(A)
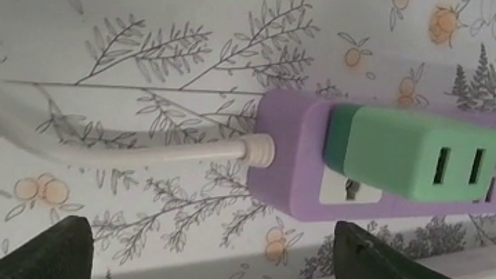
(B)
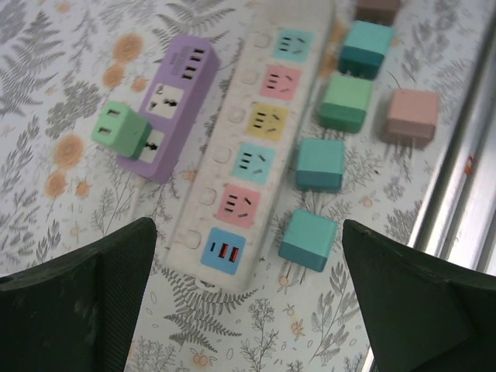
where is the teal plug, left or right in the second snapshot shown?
left
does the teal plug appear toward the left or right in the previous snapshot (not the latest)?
right
